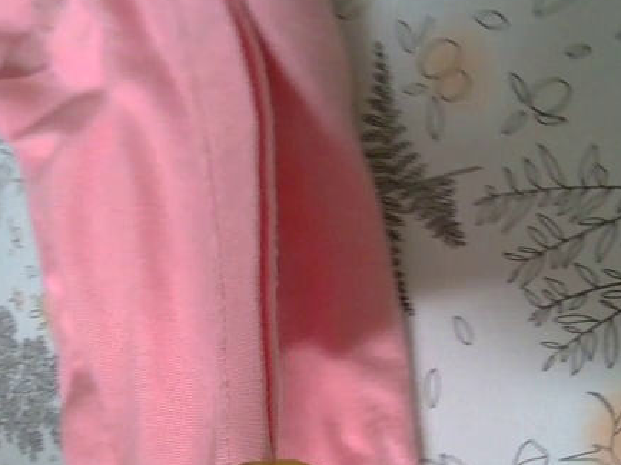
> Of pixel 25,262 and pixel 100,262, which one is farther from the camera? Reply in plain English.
My answer is pixel 25,262.
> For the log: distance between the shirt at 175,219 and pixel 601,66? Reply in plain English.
approx 0.102 metres
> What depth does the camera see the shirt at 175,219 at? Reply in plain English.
That's 0.150 metres.
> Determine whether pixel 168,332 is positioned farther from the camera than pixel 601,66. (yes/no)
yes
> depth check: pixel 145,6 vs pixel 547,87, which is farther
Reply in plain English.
Pixel 145,6 sits farther back.
